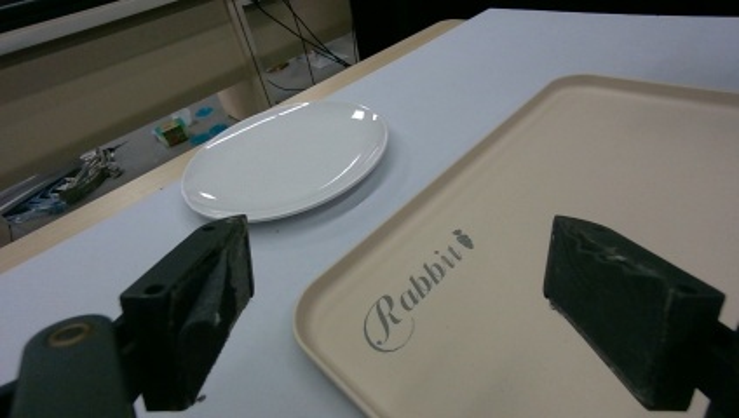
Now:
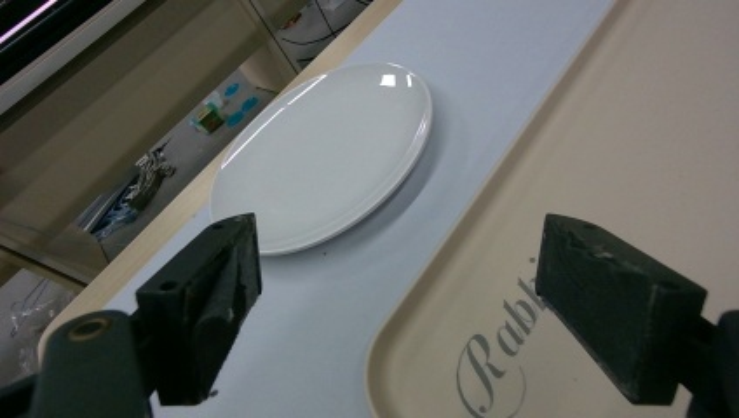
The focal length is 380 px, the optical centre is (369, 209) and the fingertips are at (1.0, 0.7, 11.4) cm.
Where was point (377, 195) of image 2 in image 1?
[331, 191]
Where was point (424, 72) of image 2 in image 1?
[385, 117]
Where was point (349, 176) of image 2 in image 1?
[310, 177]
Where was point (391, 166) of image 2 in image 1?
[346, 175]
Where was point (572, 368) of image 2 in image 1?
[449, 320]
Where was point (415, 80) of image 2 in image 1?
[378, 119]
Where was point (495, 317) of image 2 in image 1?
[402, 286]
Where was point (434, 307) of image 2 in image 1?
[358, 275]
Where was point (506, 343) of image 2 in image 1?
[406, 303]
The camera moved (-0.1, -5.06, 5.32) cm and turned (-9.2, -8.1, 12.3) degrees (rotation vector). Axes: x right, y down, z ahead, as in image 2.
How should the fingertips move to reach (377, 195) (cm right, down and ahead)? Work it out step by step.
Same point in image 1: (331, 191)
Lens distortion: small
Without the rotation = (331, 191) rotated by (9.2, 8.1, -12.3) degrees = (375, 132)
Shift in y = 132 - 195 = -63 px
Pixels from centre = 132 - 209 = -77 px
Depth = (focal length * move down - pixels from centre * move ahead) / shift = (380 * (-5.06) - (-77) * 5.32) / (-63) = (-1922.8 - (-409.64)) / (-63) = -1513.16 / (-63) = 24.0 cm
Right of the camera = (x - centre x) * depth / focal length = (377 - 369) * 24.0 / 380 = 0.5 cm
Down from the camera = (y - centre y) * depth / focal length = (195 - 209) * 24.0 / 380 = -0.9 cm
Offset = (right, down, depth) - fingertips = (0.5, -0.9, 24.0) - (1.0, 0.7, 11.4) = (-0.5, -1.6, 12.6) cm
If I closed now, would that point be between the fingertips? no
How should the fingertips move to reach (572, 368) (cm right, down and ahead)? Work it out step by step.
Same point in image 1: (449, 320)
Lens distortion: small
Without the rotation = (449, 320) rotated by (9.2, 8.1, -12.3) degrees = (520, 235)
Shift in y = 235 - 368 = -133 px
Pixels from centre = 235 - 209 = 26 px
Depth = (focal length * move down - pixels from centre * move ahead) / shift = (380 * (-5.06) - 26 * 5.32) / (-133) = (-1922.8 - 138.32) / (-133) = -2061.12 / (-133) = 15.5 cm
Right of the camera: about 8.4 cm
Down from the camera: about 6.6 cm
Offset = (right, down, depth) - fingertips = (8.4, 6.6, 15.5) - (1.0, 0.7, 11.4) = (7.4, 5.9, 4.1) cm
If I closed now, would that point be between the fingertips? no
